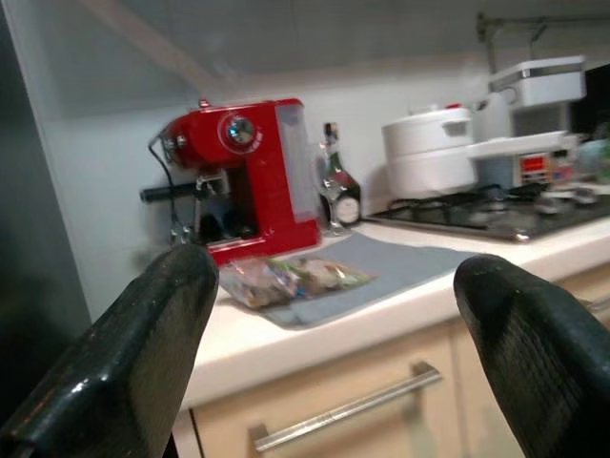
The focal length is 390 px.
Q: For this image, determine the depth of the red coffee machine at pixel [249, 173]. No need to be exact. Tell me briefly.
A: Approximately 67 cm.
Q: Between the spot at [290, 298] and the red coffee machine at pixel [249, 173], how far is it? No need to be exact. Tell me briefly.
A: Around 34 cm.
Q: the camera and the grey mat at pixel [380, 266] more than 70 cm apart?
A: nope
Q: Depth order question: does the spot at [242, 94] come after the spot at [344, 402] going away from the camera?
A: yep
